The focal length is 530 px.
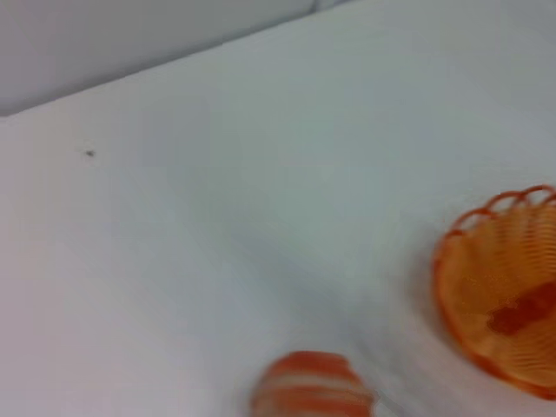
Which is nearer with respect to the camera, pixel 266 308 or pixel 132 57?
pixel 266 308

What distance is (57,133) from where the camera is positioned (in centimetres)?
35.8

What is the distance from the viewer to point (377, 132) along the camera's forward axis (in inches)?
16.48

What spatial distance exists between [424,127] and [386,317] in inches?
7.28

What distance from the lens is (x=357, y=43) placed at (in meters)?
0.49

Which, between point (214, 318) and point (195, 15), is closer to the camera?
point (214, 318)

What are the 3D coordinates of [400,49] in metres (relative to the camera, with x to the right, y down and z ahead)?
(0.119, -0.150, 0.497)

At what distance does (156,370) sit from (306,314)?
0.09m

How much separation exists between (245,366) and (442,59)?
35.7 centimetres

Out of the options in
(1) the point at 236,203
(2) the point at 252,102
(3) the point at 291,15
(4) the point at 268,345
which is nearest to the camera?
(4) the point at 268,345

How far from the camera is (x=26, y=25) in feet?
1.06

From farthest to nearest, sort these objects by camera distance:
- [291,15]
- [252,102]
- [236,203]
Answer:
[291,15]
[252,102]
[236,203]

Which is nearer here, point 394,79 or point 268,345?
point 268,345

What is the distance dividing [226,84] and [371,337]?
22.7cm

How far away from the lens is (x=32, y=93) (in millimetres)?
360

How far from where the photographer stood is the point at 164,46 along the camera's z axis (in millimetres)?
411

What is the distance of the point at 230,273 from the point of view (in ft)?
1.04

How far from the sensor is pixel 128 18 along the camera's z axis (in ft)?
1.21

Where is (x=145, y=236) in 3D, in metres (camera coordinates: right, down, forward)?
(-0.077, 0.016, 0.321)

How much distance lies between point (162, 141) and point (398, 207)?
0.17m

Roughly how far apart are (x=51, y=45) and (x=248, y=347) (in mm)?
229

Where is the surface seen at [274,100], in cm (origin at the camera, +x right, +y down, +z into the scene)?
(0.1, -8.8, 41.9)

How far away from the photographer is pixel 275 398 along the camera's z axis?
27.4 centimetres
